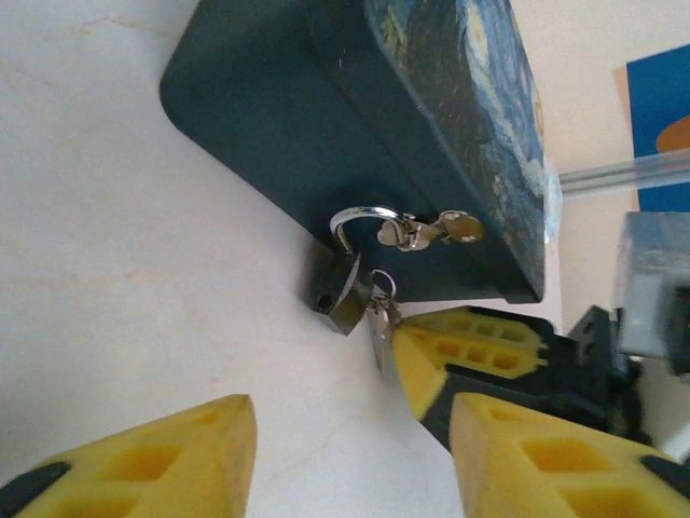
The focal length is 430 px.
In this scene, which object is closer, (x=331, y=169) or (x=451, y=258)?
(x=331, y=169)

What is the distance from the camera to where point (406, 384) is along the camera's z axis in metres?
0.193

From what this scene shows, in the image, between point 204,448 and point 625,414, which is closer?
point 204,448

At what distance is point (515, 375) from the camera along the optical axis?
165mm

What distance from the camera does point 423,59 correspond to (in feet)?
0.343

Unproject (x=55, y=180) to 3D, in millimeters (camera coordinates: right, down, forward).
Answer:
(-70, -18, 102)

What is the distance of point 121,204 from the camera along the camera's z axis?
0.115m

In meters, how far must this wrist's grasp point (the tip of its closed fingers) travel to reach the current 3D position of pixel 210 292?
0.066

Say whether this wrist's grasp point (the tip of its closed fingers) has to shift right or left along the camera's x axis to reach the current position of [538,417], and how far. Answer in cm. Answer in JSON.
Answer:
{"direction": "right", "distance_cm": 3.4}

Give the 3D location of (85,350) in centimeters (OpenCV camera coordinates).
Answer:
(-6.4, 2.3, 10.4)

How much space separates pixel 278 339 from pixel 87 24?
0.113m

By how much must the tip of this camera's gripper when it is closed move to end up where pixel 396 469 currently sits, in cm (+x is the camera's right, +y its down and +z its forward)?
(2.4, 7.6, 12.6)

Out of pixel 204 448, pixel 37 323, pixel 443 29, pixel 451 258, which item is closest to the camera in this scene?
pixel 204 448

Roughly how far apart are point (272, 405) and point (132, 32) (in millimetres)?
127

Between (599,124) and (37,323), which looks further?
(599,124)

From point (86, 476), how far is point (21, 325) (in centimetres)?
5.1

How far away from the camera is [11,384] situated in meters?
0.091

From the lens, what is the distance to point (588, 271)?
0.760m

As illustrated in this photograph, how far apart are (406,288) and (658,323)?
0.328 ft

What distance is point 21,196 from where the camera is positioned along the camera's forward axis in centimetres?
9.6

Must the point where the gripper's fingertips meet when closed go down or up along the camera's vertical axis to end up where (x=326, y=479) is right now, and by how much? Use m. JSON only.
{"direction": "down", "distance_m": 0.057}

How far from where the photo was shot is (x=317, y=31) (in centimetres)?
8.9

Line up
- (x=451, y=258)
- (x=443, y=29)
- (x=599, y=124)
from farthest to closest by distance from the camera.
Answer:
1. (x=599, y=124)
2. (x=451, y=258)
3. (x=443, y=29)

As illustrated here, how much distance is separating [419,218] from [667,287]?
78mm

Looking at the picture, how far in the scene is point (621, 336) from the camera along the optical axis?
14.2cm

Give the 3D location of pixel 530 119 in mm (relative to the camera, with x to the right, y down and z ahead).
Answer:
(94, -70, 215)

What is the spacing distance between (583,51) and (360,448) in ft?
1.871
